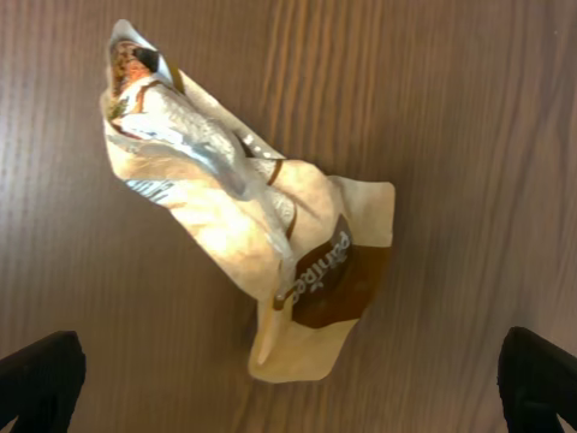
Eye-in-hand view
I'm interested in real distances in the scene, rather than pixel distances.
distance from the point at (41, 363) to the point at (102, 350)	6.6 inches.
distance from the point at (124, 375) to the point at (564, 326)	15.0 inches.
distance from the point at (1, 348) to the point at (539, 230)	15.9 inches.
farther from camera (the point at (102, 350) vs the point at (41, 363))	The point at (102, 350).
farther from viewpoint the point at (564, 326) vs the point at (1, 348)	The point at (564, 326).
